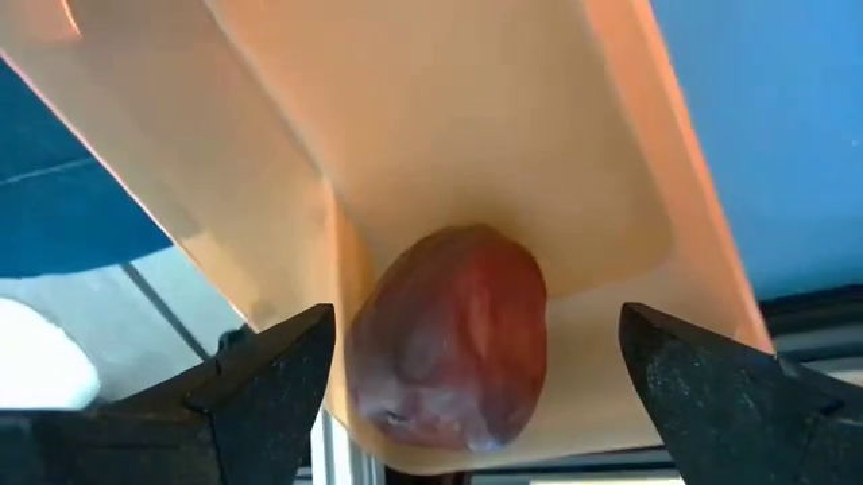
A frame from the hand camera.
1. How far is the tray at (445, 135) from where the fingertips are? I need it in millimetres. Format: JSON
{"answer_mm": 77}
